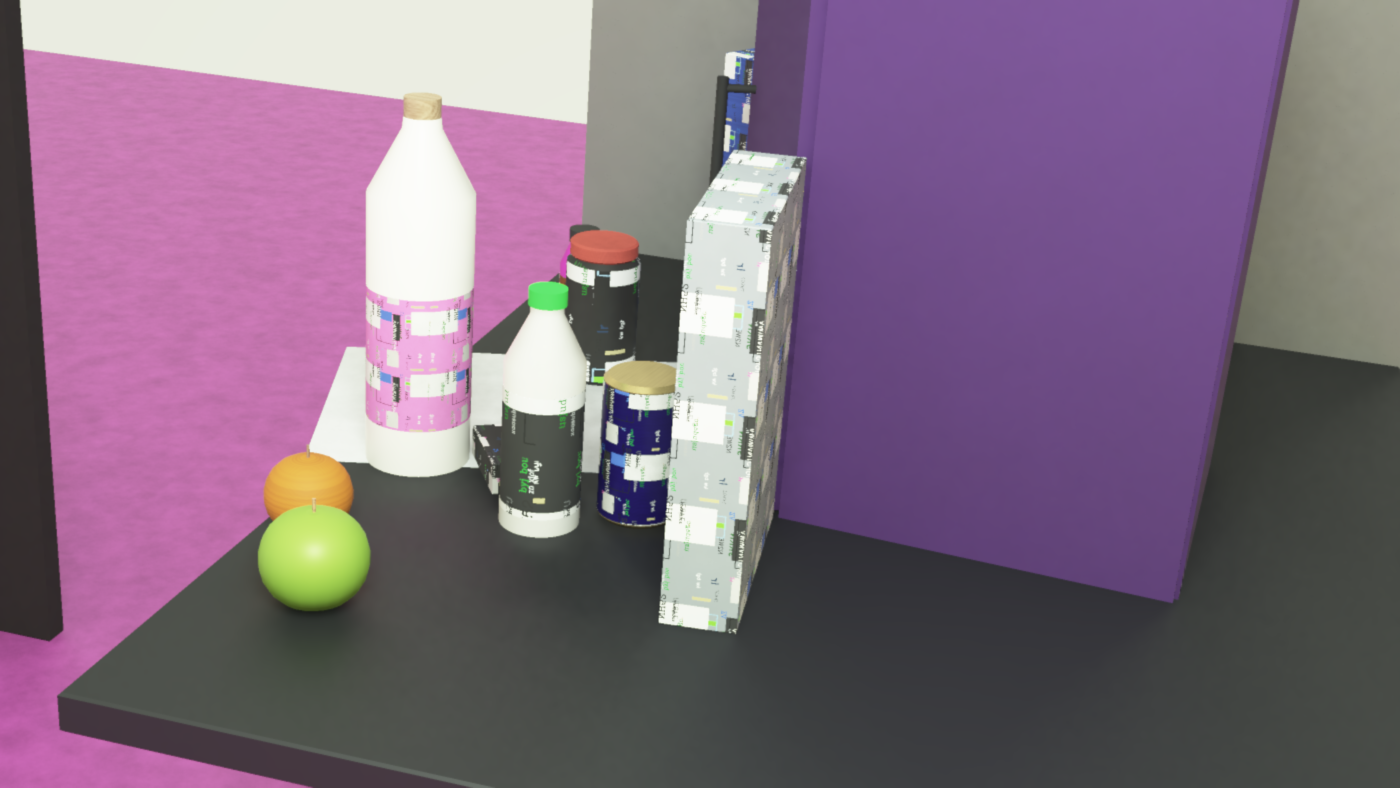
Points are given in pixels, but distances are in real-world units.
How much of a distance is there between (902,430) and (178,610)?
0.56 metres

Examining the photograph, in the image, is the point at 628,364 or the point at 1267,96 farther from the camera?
the point at 628,364

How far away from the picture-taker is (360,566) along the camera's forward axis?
1.25 metres

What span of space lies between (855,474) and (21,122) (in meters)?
1.61

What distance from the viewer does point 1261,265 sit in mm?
1931

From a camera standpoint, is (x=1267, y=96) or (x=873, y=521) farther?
(x=873, y=521)

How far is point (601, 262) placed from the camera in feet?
5.46

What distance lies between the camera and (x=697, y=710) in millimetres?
1185

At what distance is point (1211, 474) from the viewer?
1.62m

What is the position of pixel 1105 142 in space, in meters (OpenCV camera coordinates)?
(0.290, -0.180, 1.279)

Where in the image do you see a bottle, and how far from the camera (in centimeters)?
(419,300), 143.5 centimeters

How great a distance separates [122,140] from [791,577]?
15.745 feet

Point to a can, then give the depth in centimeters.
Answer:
(636, 443), 139.9 centimeters

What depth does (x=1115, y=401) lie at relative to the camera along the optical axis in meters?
1.34

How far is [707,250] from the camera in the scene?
1.18 meters

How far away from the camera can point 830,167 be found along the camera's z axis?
1355 mm

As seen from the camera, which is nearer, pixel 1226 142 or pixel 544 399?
pixel 1226 142

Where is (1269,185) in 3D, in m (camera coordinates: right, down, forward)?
(0.605, -0.221, 1.900)

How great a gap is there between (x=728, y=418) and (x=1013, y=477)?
28.1 cm
